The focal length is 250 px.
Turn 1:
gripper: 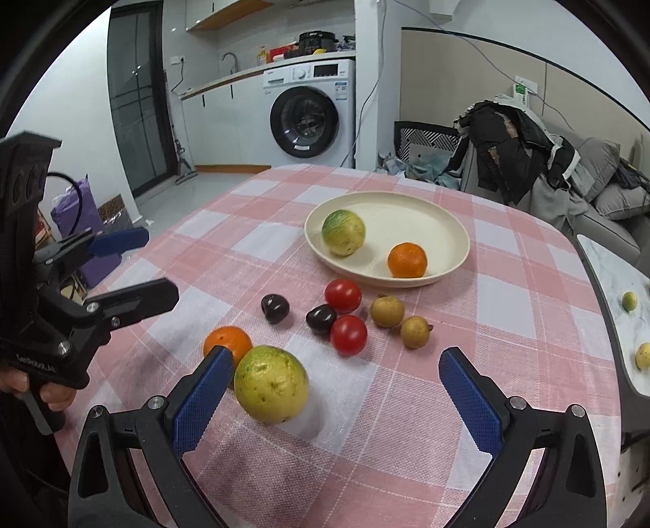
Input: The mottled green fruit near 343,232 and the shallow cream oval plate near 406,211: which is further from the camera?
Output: The shallow cream oval plate
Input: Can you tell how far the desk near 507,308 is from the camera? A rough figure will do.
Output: 21 cm
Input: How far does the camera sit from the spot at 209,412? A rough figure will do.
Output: 8 cm
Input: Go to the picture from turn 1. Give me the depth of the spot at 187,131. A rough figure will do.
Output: 169 cm
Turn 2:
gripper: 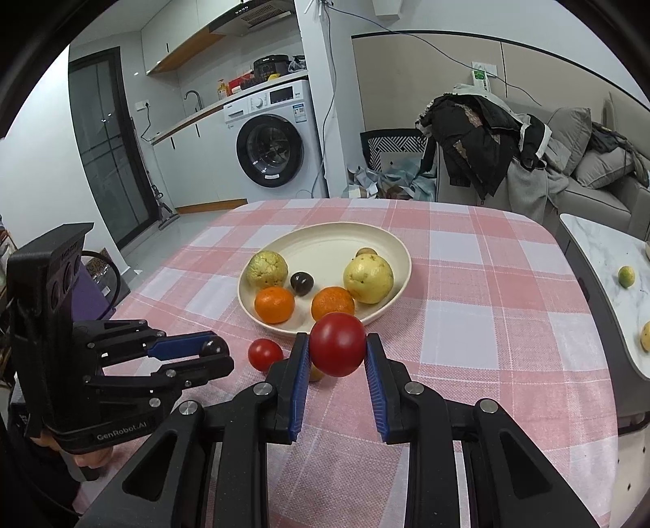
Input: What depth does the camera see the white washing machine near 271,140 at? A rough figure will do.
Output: 136 cm
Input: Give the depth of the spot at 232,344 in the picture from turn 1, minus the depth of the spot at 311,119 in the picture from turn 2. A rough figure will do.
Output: -96 cm
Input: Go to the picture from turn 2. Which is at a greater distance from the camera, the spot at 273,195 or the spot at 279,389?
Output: The spot at 273,195
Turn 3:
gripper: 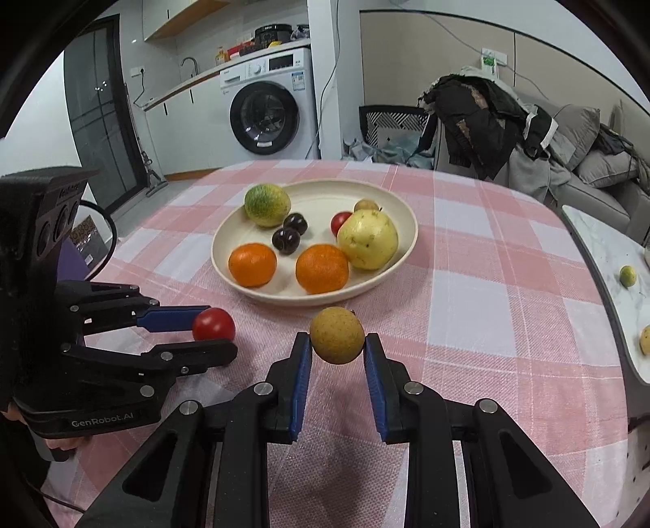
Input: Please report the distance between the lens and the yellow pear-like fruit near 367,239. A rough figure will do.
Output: 17 cm
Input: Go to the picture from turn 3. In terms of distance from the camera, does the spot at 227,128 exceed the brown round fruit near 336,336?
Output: Yes
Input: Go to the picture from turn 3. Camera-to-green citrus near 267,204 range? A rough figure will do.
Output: 23 cm
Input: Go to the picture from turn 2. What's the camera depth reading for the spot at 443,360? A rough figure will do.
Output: 19 cm
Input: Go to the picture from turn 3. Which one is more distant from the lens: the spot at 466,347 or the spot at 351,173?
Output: The spot at 351,173
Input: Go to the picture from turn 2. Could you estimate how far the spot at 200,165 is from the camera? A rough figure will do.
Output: 158 cm
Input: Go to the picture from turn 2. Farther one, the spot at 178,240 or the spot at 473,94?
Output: The spot at 178,240
